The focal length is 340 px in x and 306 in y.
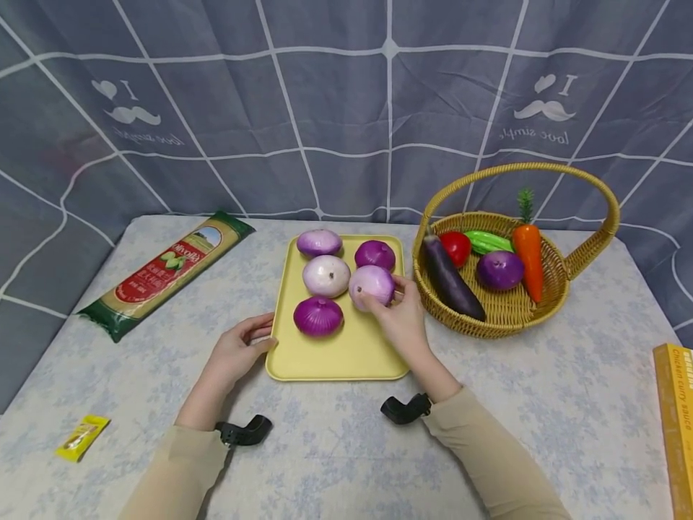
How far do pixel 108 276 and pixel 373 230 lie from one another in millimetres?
482

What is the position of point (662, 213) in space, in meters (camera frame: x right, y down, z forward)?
(0.590, -0.097, 0.578)

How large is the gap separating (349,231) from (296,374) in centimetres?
31.9

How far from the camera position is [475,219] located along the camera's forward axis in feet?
2.005

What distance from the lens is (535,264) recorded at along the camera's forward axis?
0.551 metres

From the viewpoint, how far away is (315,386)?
50.7cm

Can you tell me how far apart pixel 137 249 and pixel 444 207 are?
589 mm

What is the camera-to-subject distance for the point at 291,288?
606mm

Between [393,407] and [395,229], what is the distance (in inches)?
14.91

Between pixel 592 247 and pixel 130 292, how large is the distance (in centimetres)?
71.6

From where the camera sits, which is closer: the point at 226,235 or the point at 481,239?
the point at 481,239

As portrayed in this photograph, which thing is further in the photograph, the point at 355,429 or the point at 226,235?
the point at 226,235

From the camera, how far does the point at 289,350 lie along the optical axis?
537 millimetres

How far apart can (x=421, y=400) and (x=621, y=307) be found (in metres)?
0.419

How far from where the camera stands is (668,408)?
431 millimetres

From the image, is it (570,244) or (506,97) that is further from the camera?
(570,244)

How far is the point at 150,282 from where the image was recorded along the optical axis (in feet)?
1.983

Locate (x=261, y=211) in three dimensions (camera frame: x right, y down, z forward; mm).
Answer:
(-167, -107, 700)

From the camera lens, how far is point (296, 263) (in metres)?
0.636

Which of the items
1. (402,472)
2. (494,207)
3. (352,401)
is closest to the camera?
(402,472)

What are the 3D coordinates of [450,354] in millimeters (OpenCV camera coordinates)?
(163, 165, 519)

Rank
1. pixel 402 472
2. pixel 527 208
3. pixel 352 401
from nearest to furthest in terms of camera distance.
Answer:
pixel 402 472
pixel 352 401
pixel 527 208

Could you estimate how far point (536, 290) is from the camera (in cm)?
55.4
